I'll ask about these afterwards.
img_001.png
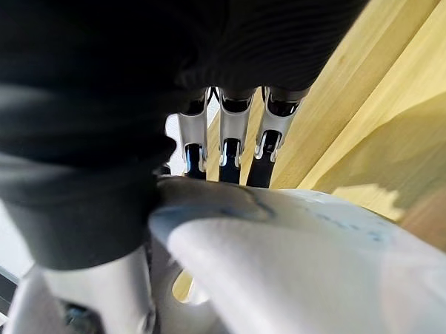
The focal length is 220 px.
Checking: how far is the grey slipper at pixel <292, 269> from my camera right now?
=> 0.064 metres
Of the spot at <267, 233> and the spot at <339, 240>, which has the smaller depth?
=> the spot at <267, 233>
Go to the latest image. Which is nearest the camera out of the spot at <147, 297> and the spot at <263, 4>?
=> the spot at <263, 4>
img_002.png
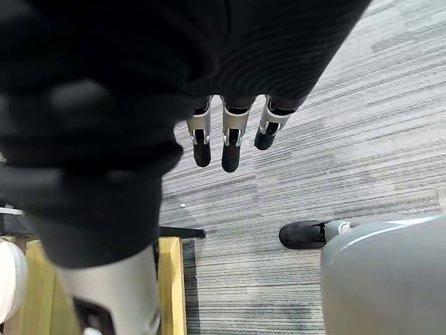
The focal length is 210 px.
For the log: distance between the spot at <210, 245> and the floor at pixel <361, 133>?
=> 0.503 metres
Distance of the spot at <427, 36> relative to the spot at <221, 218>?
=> 0.711 metres
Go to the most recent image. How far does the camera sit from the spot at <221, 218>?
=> 0.629 metres
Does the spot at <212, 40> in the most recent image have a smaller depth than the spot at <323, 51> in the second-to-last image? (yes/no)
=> yes
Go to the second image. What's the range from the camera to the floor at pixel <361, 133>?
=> 0.523 metres
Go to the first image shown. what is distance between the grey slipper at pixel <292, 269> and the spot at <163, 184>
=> 0.049 metres
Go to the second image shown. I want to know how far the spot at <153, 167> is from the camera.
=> 0.051 metres
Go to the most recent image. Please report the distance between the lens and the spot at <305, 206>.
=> 0.537 metres
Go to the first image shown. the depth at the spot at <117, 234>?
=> 0.061 metres
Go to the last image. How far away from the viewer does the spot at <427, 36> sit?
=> 0.508 metres
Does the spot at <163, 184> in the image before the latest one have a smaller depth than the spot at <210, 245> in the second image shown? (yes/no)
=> yes
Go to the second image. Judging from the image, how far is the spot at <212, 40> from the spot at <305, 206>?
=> 0.550 metres
